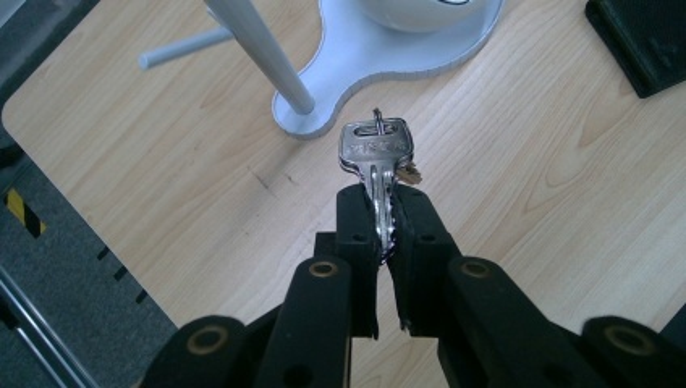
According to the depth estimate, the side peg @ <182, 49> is 17.4 cm from the camera.
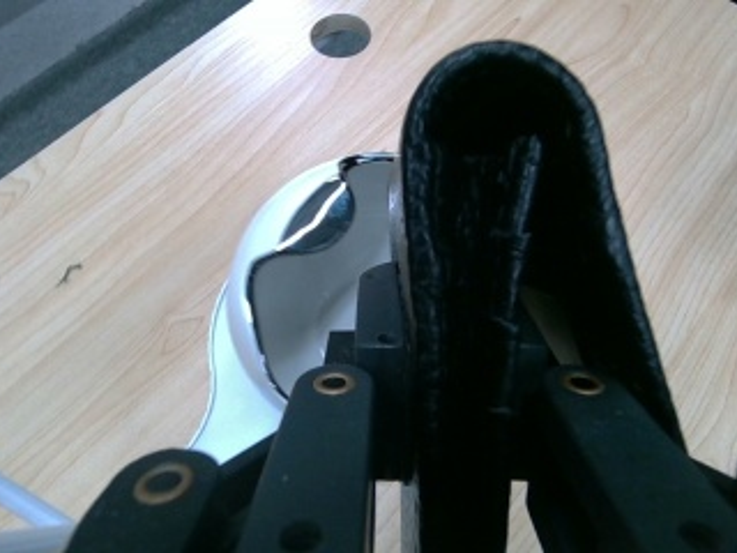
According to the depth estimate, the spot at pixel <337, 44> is 40.3 cm from the camera.
